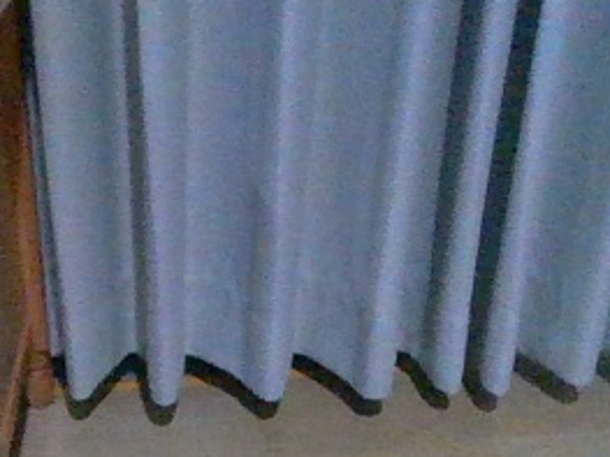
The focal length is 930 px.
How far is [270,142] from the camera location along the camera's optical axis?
899 millimetres

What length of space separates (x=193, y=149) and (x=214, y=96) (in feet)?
0.179

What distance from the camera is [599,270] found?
3.304 ft

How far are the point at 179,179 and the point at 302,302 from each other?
210 mm

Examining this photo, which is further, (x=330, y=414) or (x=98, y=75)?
(x=330, y=414)

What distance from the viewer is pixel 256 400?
3.639 ft

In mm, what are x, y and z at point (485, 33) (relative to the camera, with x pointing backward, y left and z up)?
(-898, -162, 174)

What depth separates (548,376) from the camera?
3.907 feet

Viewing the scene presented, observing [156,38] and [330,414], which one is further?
[330,414]

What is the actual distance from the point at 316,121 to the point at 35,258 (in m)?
0.313

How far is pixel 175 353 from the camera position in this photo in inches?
37.58

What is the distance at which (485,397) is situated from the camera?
1.207 meters

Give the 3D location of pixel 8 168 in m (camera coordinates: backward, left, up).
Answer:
(-0.797, 0.259, 0.053)

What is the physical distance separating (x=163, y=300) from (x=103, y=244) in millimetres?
82

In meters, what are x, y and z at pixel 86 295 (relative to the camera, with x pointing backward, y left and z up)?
(-0.917, 0.220, -0.067)

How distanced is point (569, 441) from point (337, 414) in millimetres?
268

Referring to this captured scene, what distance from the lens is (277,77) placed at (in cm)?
86.3

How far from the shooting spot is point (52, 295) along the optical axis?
965mm

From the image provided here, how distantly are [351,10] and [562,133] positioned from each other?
0.258m

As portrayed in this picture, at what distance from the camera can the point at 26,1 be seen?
0.878m
